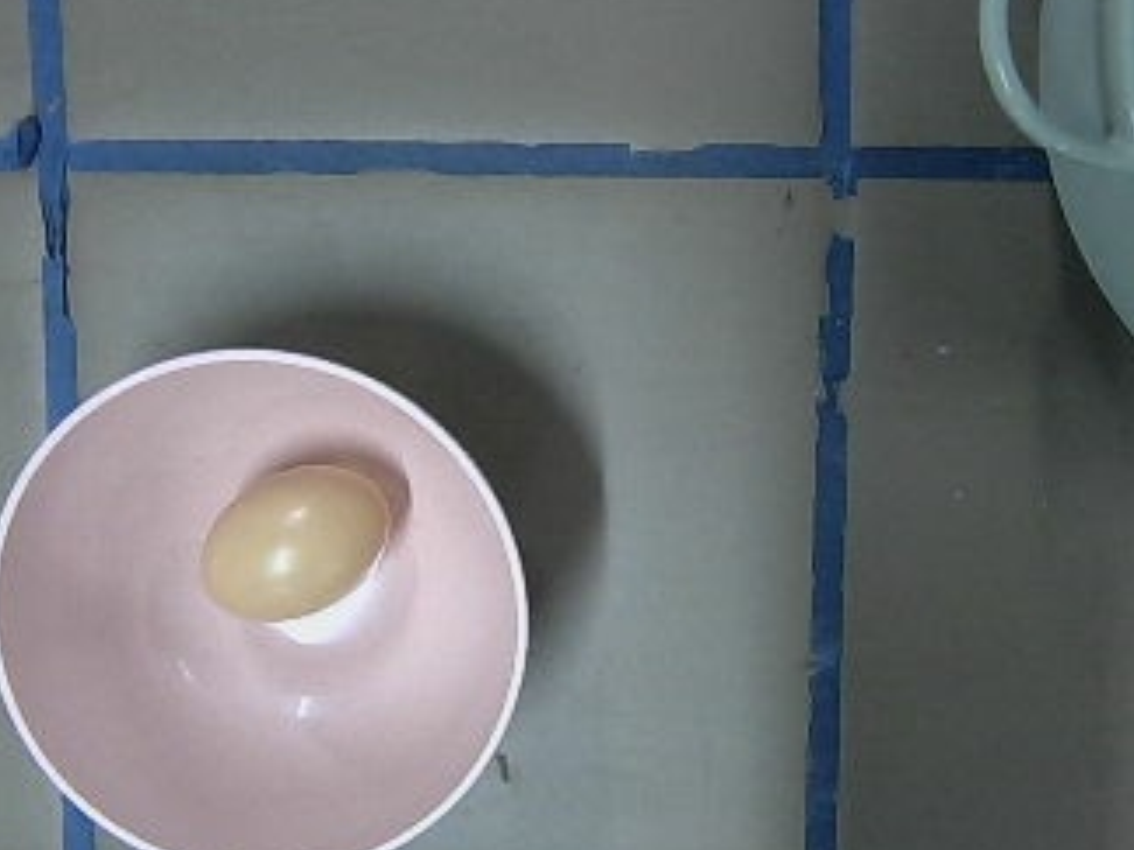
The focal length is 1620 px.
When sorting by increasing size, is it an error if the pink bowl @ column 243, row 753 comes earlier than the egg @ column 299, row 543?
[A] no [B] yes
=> B
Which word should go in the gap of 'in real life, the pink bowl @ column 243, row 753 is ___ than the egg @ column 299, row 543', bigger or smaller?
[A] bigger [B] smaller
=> A
